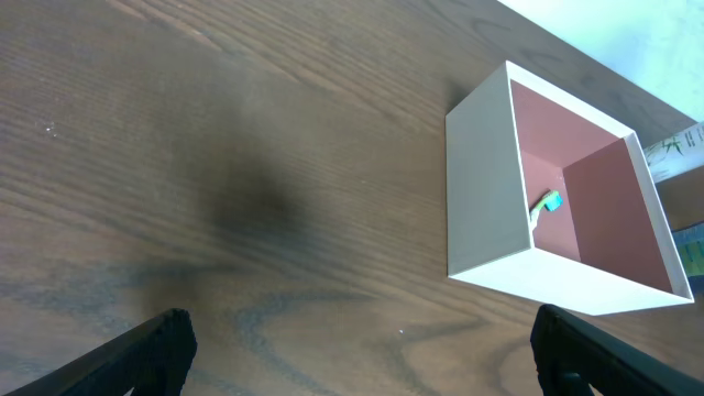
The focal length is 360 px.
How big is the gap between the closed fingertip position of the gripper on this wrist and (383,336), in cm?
18.9

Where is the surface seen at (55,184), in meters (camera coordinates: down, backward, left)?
(-0.009, -0.217, 0.185)

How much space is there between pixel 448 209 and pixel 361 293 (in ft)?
0.418

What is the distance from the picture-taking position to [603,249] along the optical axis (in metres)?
0.387

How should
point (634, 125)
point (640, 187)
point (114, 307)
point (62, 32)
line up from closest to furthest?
point (114, 307) → point (62, 32) → point (640, 187) → point (634, 125)

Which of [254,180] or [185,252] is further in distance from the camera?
[254,180]

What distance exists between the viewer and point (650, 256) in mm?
342

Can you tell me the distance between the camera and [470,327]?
1.004 feet

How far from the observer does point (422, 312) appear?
0.292m

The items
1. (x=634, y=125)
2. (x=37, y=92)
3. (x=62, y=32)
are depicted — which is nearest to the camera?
(x=37, y=92)

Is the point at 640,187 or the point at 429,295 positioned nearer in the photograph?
the point at 429,295

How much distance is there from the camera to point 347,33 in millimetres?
391

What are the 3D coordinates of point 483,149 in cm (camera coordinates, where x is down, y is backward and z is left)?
(-4.5, -32.2, -11.5)

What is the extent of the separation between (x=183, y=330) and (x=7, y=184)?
202 millimetres

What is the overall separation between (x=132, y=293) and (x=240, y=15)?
0.262 metres

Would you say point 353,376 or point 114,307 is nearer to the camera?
point 114,307

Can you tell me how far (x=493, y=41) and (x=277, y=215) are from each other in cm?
44.1

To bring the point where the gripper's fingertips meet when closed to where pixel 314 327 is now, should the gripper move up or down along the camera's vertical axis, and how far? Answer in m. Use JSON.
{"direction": "down", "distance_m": 0.057}

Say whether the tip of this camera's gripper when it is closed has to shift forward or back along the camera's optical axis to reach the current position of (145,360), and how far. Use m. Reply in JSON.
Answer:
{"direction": "back", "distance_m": 0.020}

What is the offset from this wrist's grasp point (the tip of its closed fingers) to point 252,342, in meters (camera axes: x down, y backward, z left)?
(0.059, -0.134, 0.066)

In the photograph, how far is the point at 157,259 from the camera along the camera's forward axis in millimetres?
225

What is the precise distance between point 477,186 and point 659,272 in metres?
0.195

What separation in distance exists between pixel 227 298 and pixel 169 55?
20.1cm

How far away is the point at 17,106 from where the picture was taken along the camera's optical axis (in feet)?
0.739

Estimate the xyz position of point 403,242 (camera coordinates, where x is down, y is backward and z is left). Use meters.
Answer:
(0.038, -0.311, -0.041)

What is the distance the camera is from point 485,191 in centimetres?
30.1

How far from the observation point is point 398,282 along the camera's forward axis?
0.294 m
